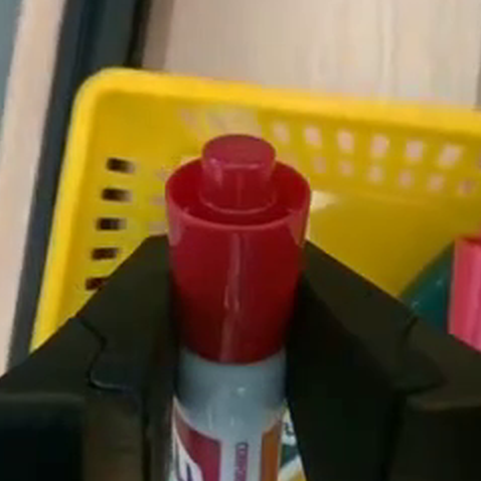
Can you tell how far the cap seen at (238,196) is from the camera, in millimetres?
77 millimetres

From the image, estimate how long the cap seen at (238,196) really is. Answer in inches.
1.2 inches

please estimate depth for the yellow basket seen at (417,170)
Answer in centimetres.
14.5 centimetres

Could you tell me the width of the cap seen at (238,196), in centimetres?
1.6 centimetres

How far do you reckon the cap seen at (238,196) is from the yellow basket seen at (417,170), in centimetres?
8.3 centimetres

